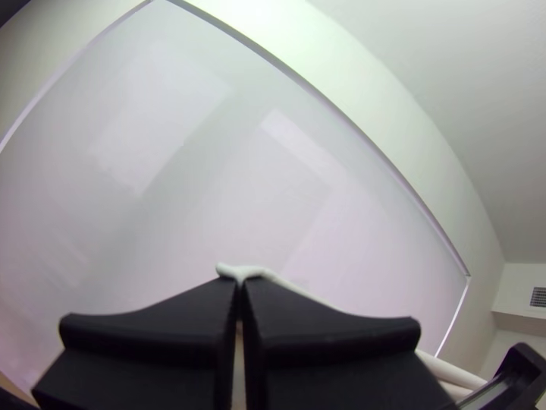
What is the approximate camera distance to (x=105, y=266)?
550 mm

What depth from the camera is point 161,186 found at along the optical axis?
62.2 centimetres

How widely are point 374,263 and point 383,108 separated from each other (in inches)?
21.61

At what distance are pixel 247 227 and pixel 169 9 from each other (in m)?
0.83

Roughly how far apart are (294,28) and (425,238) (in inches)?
36.03

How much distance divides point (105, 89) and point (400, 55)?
1057mm

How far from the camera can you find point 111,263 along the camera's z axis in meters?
0.56

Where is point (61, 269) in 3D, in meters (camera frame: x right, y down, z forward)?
(-0.547, 0.172, 0.505)

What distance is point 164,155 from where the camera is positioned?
0.63 metres

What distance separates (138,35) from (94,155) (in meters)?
0.45

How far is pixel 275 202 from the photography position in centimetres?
70.6

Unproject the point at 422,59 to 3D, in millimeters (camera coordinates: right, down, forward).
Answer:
(598, -555, 779)

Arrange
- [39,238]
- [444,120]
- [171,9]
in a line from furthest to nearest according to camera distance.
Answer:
[444,120] → [171,9] → [39,238]

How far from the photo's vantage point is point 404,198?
0.85 meters

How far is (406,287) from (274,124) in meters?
0.71

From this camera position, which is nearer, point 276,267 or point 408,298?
point 276,267

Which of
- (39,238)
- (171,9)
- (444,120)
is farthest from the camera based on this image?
(444,120)

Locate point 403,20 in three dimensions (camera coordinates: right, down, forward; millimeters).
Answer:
(507, -667, 691)

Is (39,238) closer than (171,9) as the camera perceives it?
Yes

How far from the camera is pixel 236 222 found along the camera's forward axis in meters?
0.67

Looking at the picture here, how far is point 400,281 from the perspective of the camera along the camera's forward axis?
0.81m

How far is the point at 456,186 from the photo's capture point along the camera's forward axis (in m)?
0.96

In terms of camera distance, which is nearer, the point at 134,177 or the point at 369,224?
the point at 134,177
